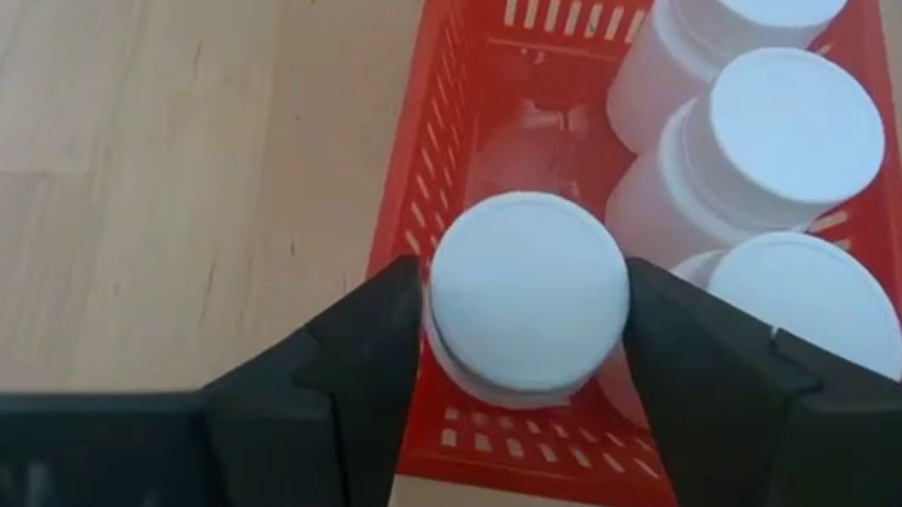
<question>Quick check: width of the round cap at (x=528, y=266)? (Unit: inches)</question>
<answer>Just about 1.3in.</answer>
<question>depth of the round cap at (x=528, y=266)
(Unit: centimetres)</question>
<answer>9.8cm.</answer>
